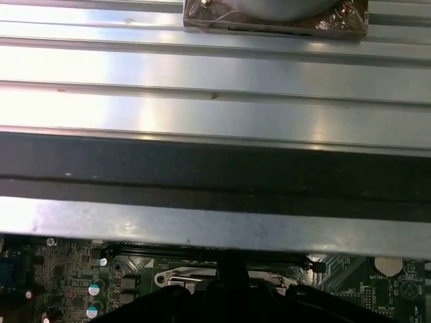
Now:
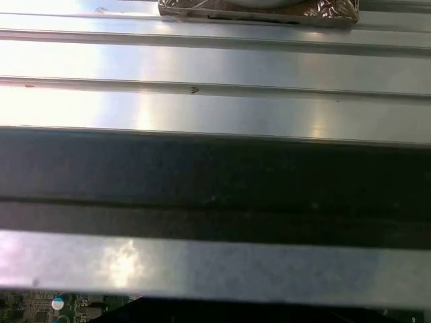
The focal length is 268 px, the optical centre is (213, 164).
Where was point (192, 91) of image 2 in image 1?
[212, 97]
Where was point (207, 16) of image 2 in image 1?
[228, 28]
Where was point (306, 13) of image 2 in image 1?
[317, 26]
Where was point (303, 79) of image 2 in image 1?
[315, 87]
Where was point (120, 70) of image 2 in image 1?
[145, 77]
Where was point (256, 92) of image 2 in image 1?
[271, 99]
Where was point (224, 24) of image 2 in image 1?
[242, 35]
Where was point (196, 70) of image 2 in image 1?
[216, 78]
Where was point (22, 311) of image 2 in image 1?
[60, 297]
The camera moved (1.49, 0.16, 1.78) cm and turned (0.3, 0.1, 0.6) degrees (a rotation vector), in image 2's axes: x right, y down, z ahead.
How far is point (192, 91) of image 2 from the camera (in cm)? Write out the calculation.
In image 1: (212, 97)
Lens distortion: small
Corrected for the turn = (212, 97) rotated by (-0.3, -0.1, -0.6) degrees = (211, 99)
Disparity in x = 211 - 192 = 19 px
Pixels from centre = 211 - 213 = -2 px
Depth = (focal length × move right - pixels from centre × move ahead) / disparity = (268 × 1.49 - (-2) × 1.78) / 19 = (399.32 - (-3.56)) / 19 = 402.88 / 19 = 21.2 cm
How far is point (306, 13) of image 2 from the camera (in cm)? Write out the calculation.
In image 1: (317, 26)
Lens distortion: small
Corrected for the turn = (317, 26) rotated by (-0.3, -0.1, -0.6) degrees = (315, 27)
Disparity in y = 27 - 13 = 14 px
Pixels from centre = 27 - 164 = -137 px
Depth = (focal length × move down - pixels from centre × move ahead) / disparity = (268 × 0.16 - (-137) × 1.78) / 14 = (42.88 - (-243.86)) / 14 = 286.74 / 14 = 20.5 cm
